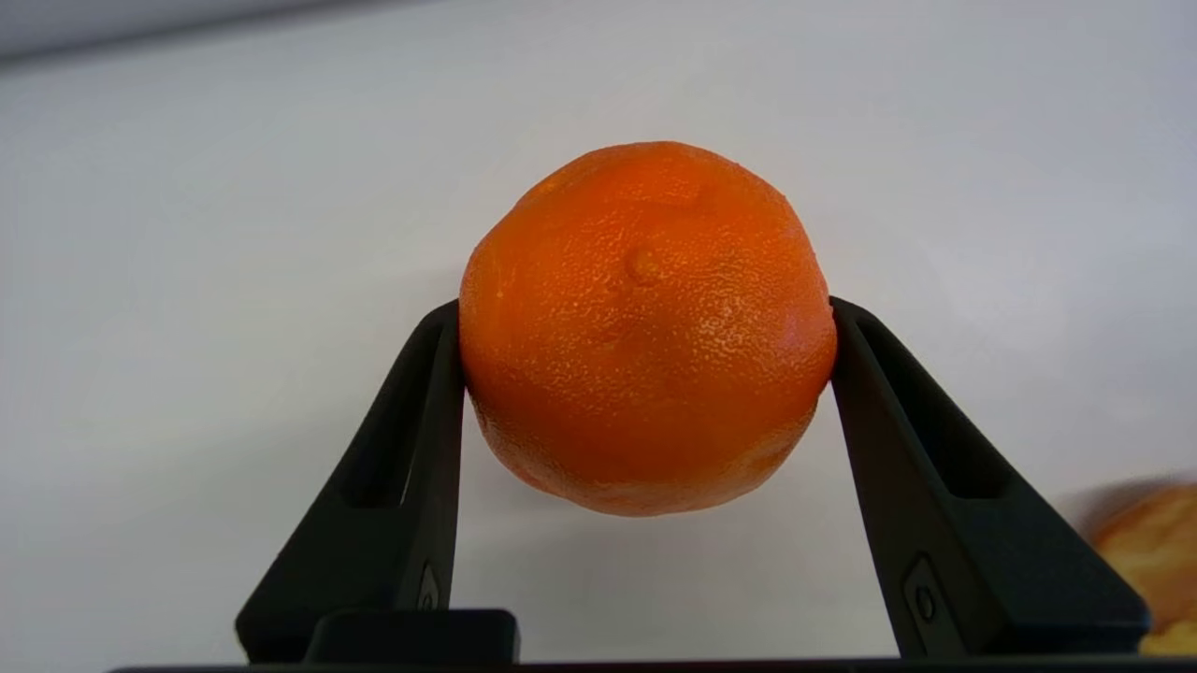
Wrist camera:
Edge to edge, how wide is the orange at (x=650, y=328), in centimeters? 6.2 cm
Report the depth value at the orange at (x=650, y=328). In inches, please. 3.4 in
